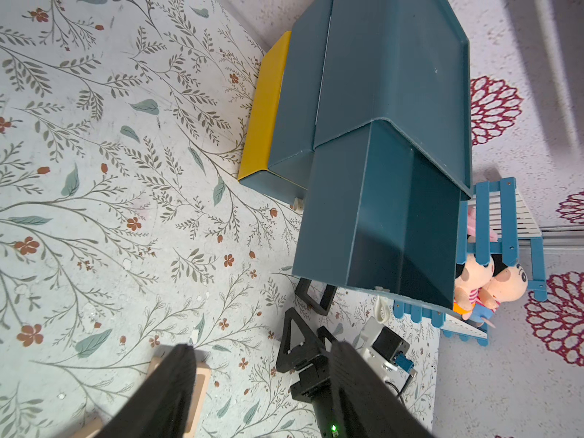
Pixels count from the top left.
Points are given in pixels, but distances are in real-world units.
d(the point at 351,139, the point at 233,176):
19 cm
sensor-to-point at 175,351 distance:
8 cm
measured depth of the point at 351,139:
21 cm
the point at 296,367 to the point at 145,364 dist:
18 cm
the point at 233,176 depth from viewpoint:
34 cm
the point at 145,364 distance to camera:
25 cm
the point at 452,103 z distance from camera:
29 cm
